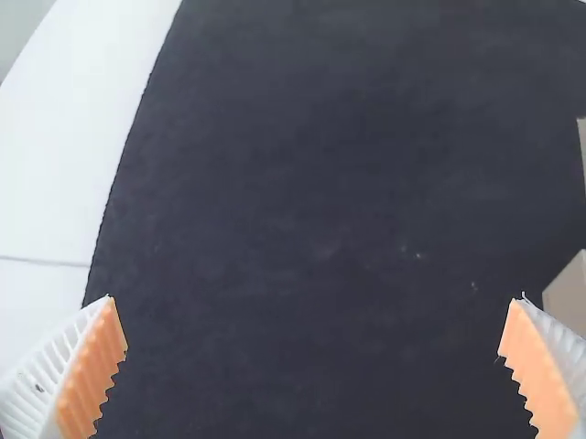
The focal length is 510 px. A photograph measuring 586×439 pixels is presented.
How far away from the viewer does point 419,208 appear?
489 mm

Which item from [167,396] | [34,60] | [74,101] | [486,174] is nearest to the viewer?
[167,396]

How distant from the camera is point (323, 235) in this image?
464mm

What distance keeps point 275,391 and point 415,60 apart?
0.45m

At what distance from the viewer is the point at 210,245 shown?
44.9 cm

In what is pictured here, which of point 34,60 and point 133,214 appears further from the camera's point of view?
point 34,60

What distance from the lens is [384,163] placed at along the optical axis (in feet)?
1.69

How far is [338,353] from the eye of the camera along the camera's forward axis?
405 mm

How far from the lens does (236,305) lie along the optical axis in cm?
42.1

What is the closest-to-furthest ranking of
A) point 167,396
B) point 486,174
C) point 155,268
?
point 167,396 → point 155,268 → point 486,174

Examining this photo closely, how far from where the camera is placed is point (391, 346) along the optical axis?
41.1cm

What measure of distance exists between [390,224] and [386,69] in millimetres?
232

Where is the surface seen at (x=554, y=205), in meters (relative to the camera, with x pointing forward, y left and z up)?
(0.506, -0.266, 0.026)

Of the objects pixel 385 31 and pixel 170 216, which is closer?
pixel 170 216

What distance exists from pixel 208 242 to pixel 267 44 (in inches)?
11.73

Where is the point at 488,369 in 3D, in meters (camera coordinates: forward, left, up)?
(0.404, -0.151, -0.124)

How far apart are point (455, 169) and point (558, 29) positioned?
442 millimetres

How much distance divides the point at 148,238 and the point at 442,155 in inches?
12.41

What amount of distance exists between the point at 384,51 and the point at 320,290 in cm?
34.8

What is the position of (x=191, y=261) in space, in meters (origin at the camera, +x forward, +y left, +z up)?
(0.440, 0.111, -0.029)

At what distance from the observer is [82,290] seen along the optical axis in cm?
42.9

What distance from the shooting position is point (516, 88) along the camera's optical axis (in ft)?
2.00
